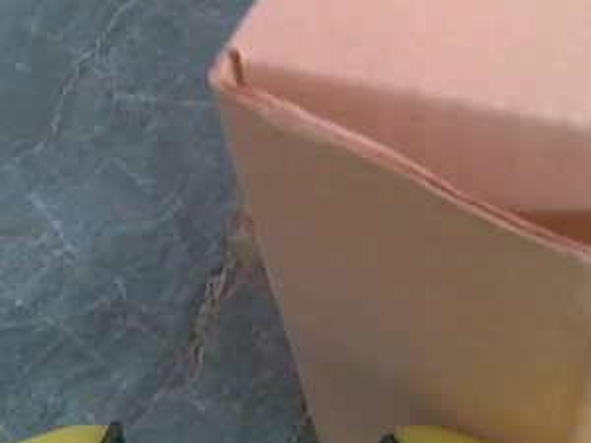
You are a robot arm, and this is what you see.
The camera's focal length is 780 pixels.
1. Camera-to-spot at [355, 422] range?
116 mm
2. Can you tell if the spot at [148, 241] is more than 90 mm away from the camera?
yes
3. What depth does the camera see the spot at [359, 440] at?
120 mm
